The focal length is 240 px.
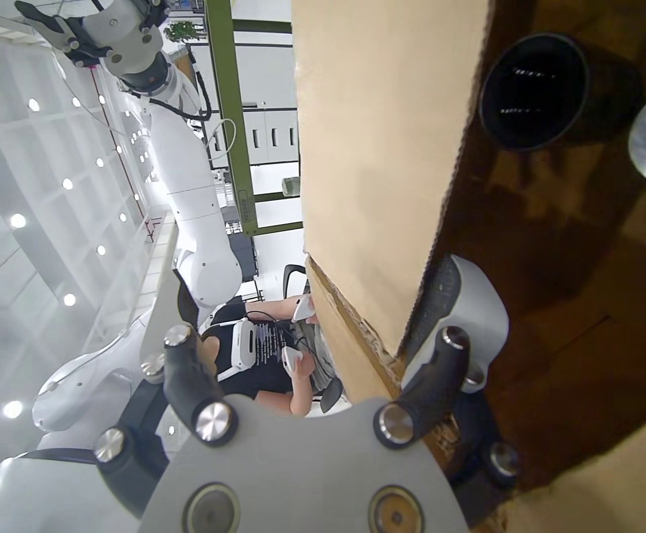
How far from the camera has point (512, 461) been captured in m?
0.054

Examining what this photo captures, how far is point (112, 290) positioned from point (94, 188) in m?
2.400

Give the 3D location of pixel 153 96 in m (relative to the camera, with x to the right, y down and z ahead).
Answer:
(-0.216, -0.215, 0.309)

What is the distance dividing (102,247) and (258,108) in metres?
5.749

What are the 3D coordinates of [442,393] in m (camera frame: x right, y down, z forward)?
(0.034, 0.037, 0.061)

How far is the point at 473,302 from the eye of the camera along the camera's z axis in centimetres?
7.6

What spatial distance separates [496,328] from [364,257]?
0.213ft

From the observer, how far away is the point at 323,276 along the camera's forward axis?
0.199 meters

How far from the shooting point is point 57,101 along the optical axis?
4.475 meters

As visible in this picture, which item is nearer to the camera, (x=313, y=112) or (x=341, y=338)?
(x=313, y=112)

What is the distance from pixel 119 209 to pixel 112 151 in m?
1.464

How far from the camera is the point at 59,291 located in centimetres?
407.3

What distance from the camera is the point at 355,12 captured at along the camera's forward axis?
0.076m

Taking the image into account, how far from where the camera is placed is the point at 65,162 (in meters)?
4.585

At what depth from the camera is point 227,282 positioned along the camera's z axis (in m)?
0.450

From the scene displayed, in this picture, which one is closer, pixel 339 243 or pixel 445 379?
pixel 445 379

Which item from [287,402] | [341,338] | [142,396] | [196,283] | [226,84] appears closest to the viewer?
[142,396]

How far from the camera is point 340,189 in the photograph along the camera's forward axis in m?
0.127

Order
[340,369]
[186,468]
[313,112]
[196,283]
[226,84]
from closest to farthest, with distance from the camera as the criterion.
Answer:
1. [186,468]
2. [313,112]
3. [340,369]
4. [196,283]
5. [226,84]

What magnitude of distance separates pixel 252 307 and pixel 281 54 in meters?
1.488

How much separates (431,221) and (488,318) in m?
0.037

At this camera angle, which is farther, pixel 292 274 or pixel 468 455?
pixel 292 274

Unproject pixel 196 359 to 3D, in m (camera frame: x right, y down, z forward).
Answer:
(-0.037, 0.033, 0.074)
